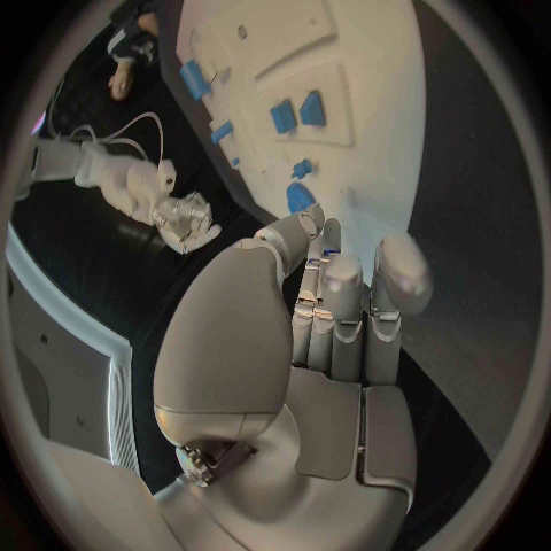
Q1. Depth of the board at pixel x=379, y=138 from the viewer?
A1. 8.0 cm

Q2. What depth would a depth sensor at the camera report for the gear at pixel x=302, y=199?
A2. 19.8 cm

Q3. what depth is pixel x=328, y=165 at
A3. 13.8 cm

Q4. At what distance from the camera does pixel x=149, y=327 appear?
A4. 117.4 cm

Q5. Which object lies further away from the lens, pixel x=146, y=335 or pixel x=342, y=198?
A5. Pixel x=146, y=335

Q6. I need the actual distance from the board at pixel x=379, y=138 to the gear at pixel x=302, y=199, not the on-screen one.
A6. 12.5 cm

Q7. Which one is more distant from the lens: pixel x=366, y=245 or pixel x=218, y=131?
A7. Pixel x=218, y=131

